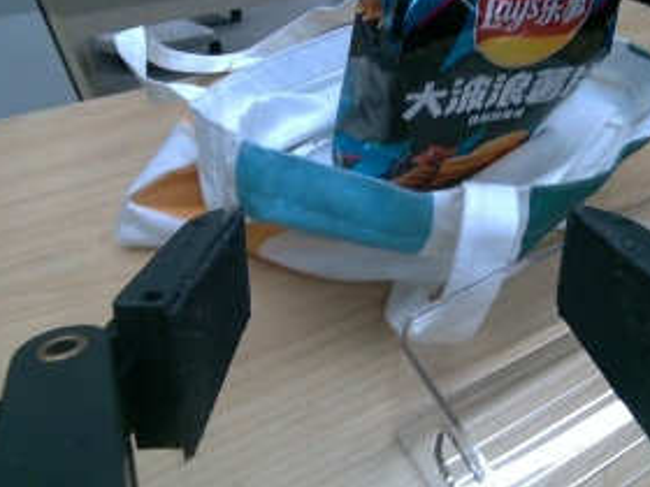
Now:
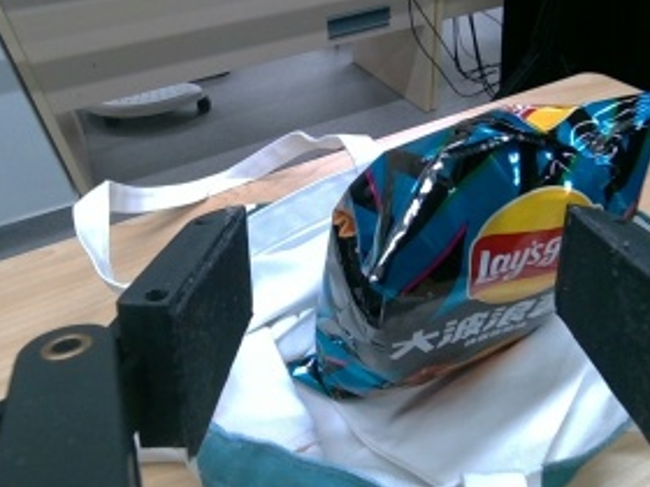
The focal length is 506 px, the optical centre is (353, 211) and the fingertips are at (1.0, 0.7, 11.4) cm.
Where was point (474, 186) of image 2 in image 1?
out of view
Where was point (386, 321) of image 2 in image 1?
[402, 57]
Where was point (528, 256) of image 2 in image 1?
[528, 7]
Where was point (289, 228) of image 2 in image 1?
[310, 72]
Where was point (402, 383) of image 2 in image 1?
[411, 165]
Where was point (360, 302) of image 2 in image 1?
[381, 53]
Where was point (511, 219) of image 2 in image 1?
out of view
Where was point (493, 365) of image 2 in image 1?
[492, 168]
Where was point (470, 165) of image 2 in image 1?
out of view
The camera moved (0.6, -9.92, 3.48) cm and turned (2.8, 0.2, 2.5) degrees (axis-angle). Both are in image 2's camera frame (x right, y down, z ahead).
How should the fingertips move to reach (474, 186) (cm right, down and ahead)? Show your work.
Same point in image 1: out of view, so can't triangulate
Depth by eye ≈ 17.6 cm
Right of the camera = (x - centre x) · depth / focal length = (474 - 353) · 17.6 / 506 = 4.2 cm
Down from the camera = (y - centre y) · depth / focal length = (186 - 211) · 17.6 / 506 = -0.9 cm
From the fingertips = (right, down, depth) - fingertips = (4.2, -0.9, 17.6) - (1.0, 0.7, 11.4) = (3.2, -1.6, 6.2) cm
Between the fingers? no
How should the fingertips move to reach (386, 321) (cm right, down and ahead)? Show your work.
Same point in image 1: (402, 57)
Lens distortion: small
Corrected for the turn = (402, 57) rotated by (-2.8, -0.2, -2.5) degrees = (393, 82)
Disparity in y = 82 - 321 = -239 px
Pixels from centre = 82 - 211 = -129 px
Depth = (focal length · move down - pixels from centre · move ahead) / disparity = (506 · (-9.92) - (-129) · 3.48) / (-239) = (-5019.52 - (-448.92)) / (-239) = -4570.6 / (-239) = 19.1 cm
Right of the camera = (x - centre x) · depth / focal length = (386 - 353) · 19.1 / 506 = 1.2 cm
Down from the camera = (y - centre y) · depth / focal length = (321 - 211) · 19.1 / 506 = 4.2 cm
From the fingertips = (right, down, depth) - fingertips = (1.2, 4.2, 19.1) - (1.0, 0.7, 11.4) = (0.2, 3.5, 7.7) cm
Between the fingers? no
